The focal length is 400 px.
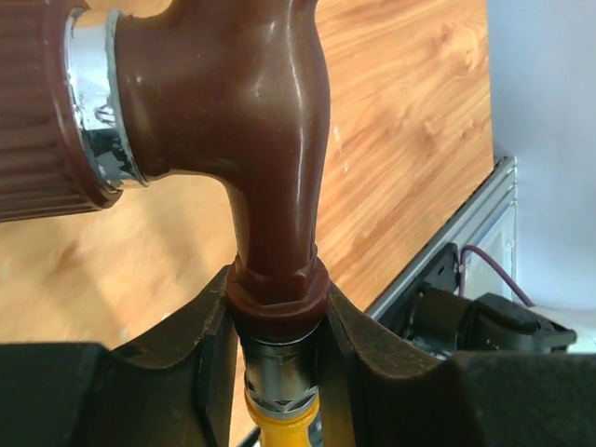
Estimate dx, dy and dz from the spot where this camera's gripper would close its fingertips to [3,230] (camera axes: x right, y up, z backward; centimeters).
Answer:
(-12.8, 1.7, -2.7)

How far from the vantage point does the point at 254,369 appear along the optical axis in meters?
0.115

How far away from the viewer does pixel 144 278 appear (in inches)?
9.06

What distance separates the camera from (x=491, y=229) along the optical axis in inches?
23.61

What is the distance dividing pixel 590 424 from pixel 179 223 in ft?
0.752

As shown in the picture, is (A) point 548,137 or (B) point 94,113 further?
(A) point 548,137

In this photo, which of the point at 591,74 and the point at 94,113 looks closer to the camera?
the point at 94,113

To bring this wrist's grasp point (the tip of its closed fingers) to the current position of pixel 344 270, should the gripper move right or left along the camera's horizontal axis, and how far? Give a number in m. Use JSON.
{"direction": "right", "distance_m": 0.049}

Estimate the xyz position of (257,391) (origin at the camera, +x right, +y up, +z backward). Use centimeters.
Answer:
(-1.3, -5.2, -12.2)

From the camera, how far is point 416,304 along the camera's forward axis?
447mm

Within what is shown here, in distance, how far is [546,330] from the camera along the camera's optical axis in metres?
0.360

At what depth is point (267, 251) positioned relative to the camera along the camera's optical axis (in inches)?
3.32

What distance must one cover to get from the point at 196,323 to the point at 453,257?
47.2cm

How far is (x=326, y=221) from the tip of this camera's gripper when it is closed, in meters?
0.191

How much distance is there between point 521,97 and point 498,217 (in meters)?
0.173

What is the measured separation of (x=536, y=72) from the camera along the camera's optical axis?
1.773ft

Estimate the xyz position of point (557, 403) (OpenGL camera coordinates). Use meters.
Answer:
(0.021, -0.014, -0.032)

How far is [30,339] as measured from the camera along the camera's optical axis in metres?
0.192

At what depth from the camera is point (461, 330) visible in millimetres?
404

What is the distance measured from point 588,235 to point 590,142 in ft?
0.488

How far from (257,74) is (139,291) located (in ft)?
0.652

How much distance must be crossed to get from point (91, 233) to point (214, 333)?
0.151 m

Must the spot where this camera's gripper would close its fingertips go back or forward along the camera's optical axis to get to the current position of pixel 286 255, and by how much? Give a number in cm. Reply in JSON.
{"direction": "back", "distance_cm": 6.2}

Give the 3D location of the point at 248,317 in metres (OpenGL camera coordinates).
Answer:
(-0.012, -0.022, -0.095)

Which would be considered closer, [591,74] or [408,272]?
[408,272]

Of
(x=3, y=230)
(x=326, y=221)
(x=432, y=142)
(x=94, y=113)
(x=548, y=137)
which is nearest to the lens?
(x=94, y=113)

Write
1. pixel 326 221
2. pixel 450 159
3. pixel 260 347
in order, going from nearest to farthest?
1. pixel 260 347
2. pixel 326 221
3. pixel 450 159
